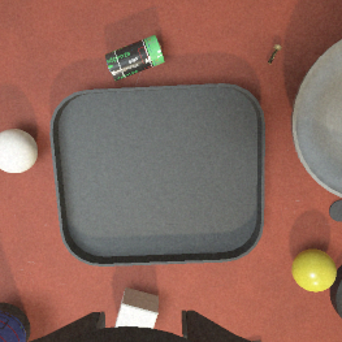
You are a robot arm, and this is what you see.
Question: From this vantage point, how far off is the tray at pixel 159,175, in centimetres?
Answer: 40.1cm.

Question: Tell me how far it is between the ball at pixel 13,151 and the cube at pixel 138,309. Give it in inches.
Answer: 7.7in.

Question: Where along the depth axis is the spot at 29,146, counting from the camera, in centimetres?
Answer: 36.6cm.

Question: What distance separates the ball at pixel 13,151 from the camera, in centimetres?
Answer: 35.6cm.

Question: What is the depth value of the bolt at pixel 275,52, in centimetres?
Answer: 37.9cm.

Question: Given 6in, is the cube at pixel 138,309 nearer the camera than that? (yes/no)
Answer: No.

